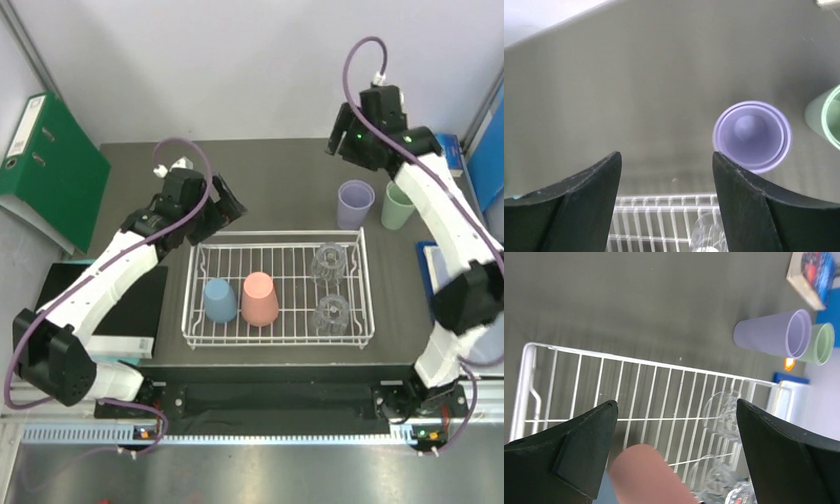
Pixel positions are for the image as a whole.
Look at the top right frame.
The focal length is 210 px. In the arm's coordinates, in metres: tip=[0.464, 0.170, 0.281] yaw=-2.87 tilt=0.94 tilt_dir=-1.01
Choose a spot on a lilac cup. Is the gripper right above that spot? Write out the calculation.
Lilac cup: at (751, 135)
Where the gripper would land: (718, 139)
Error right in the picture ≈ 0.058 m
Error up in the picture ≈ 0.009 m
Picture right, in the arm's axes = (cos(yaw), sin(yaw)) = (cos(-2.87), sin(-2.87)) = (-0.963, -0.268)
Picture up, in the arm's axes = (-sin(yaw), cos(yaw)) = (0.268, -0.963)
Move = error right · picture right + error up · picture up = 0.058 · (-0.963, -0.268) + 0.009 · (0.268, -0.963) = (-0.053, -0.024) m
Goal = tip + move = (0.464, 0.170) + (-0.053, -0.024) = (0.411, 0.146) m
Distance to move = √((-0.053)² + (-0.024)²) = 0.058 m
Lined up (within 0.02 m)? 0.058 ≥ 0.02, so no
